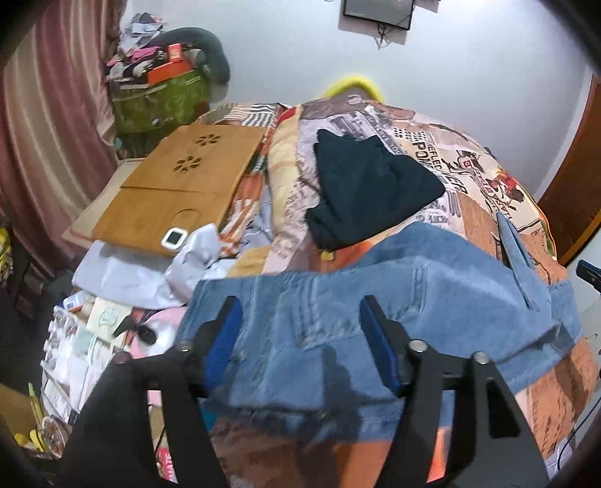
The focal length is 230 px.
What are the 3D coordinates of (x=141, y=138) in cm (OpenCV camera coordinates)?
(-110.7, -72.1, 120.5)

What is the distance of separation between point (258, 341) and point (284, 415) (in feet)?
0.26

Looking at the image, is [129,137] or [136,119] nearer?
[136,119]

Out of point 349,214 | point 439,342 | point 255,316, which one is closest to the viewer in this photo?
point 439,342

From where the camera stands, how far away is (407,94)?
1.19m

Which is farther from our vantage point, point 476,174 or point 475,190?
point 476,174

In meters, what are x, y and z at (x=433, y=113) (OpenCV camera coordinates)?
(0.933, -0.909, 1.246)

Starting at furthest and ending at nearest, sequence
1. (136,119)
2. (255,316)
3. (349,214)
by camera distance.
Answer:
1. (136,119)
2. (349,214)
3. (255,316)

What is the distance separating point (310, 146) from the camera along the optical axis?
548 millimetres

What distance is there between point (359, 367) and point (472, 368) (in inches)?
4.98

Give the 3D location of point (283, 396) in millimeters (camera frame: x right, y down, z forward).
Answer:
(-15, 132, 166)

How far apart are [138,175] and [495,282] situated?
79.1 cm

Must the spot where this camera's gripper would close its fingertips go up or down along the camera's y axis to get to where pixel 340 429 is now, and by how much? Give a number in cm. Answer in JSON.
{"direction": "down", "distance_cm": 11.4}

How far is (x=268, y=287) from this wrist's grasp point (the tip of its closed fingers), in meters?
0.14

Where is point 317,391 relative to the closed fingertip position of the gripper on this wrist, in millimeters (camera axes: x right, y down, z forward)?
(14, 89, 32)

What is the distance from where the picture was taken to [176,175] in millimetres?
498

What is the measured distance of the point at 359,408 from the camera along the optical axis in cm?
14.4

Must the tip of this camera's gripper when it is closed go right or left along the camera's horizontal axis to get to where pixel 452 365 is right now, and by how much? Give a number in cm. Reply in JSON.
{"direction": "right", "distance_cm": 5.7}

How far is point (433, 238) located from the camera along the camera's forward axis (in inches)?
10.75

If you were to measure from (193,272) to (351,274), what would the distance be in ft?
0.81

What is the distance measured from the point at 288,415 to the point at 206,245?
0.30m

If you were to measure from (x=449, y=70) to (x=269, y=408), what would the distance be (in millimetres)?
1809

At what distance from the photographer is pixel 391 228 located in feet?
1.15

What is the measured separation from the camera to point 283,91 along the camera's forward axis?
1.30 metres

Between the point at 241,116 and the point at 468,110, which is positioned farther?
the point at 468,110

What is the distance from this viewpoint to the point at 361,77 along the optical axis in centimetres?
116.4

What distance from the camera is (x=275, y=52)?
107.9 centimetres
